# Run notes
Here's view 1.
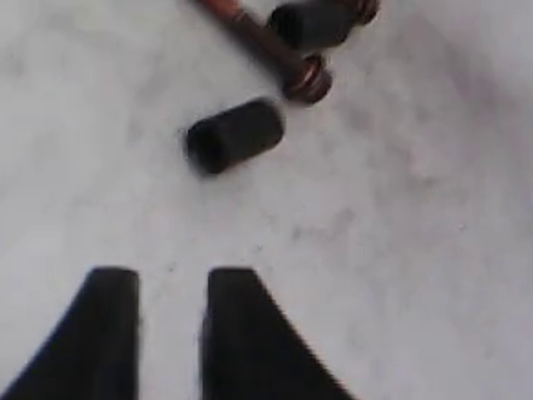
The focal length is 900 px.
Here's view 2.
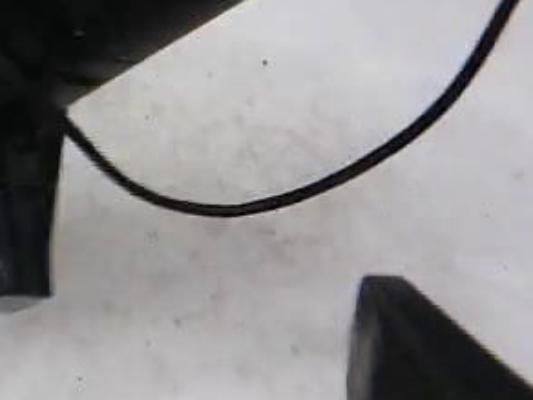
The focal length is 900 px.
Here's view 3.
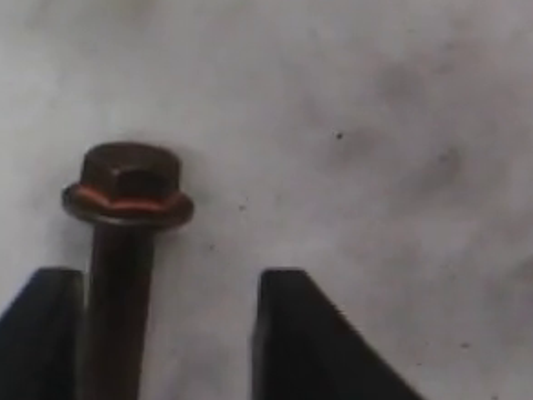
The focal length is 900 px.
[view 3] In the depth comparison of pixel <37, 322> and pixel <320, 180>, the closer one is pixel <37, 322>.
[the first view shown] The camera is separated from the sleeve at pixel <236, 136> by 28 cm.
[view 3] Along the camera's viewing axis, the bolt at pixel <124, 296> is 14 cm out.
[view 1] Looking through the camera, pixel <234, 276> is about 11 cm away.
